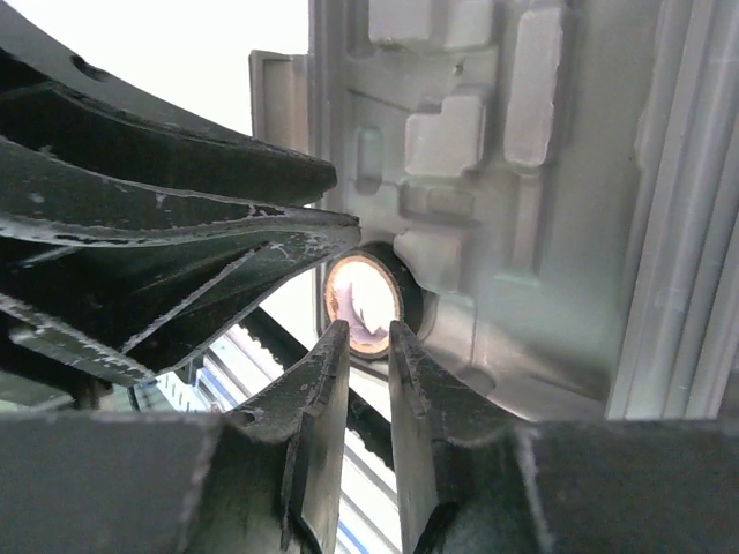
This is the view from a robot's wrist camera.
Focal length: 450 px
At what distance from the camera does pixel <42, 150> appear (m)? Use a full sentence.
The photo places pixel <42, 150> at a depth of 0.108 m.
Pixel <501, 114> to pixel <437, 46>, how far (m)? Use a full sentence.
The distance of pixel <501, 114> from pixel <437, 46> is about 0.030 m.
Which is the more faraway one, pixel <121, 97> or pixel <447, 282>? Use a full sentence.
When pixel <121, 97> and pixel <447, 282> are compared by camera distance, the farther is pixel <447, 282>.
